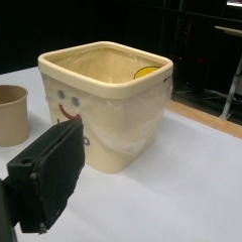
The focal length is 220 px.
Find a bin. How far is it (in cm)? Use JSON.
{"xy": [108, 101], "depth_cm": 25.9}
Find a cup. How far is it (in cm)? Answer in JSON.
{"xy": [4, 121], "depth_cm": 32.5}
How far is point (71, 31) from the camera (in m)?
1.119
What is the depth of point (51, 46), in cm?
102.1
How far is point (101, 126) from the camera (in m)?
0.282
